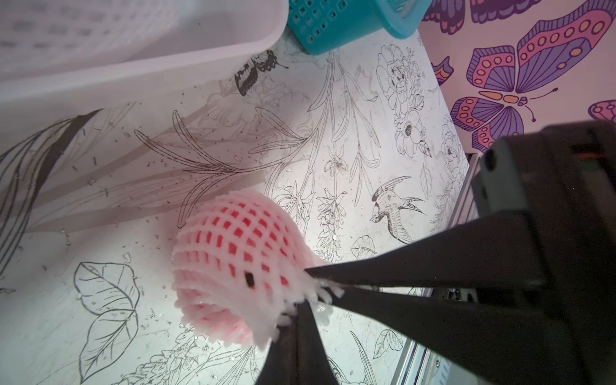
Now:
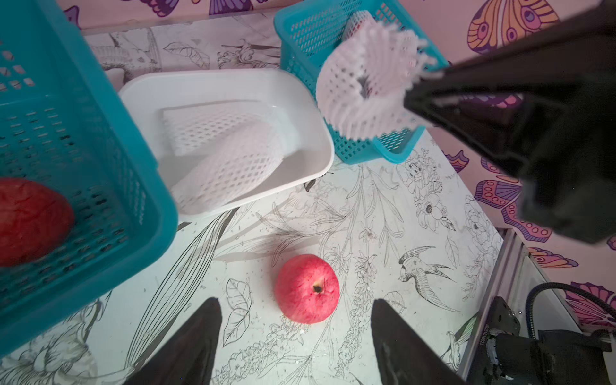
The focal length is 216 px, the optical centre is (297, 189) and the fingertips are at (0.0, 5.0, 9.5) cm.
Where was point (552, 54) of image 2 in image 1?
out of view
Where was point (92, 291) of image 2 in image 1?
out of view
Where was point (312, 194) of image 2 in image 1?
[252, 100]
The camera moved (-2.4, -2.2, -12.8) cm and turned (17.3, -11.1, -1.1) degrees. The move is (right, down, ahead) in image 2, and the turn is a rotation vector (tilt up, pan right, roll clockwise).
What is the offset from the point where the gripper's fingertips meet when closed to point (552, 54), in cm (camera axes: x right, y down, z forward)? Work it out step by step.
Match in image 1: out of view, so can't triangulate
Estimated depth: about 9.6 cm
Right of the camera: about 11.4 cm
Down from the camera: about -5.6 cm
Offset = (right, down, depth) - fingertips = (11.4, -5.6, 9.6) - (0.0, 5.0, 9.5) = (11.4, -10.6, 0.1) cm
Would the fingertips close on that exact spot? no
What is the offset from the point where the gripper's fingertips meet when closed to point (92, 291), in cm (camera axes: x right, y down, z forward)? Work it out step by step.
Match in image 1: out of view, so can't triangulate
Estimated depth: about 13.8 cm
Right of the camera: about -13.1 cm
Down from the camera: about 6.2 cm
Offset = (right, down, depth) - fingertips = (-13.1, 6.2, 13.8) - (0.0, 5.0, 9.5) = (-13.1, 1.2, 4.3) cm
Would the fingertips close on that exact spot? no
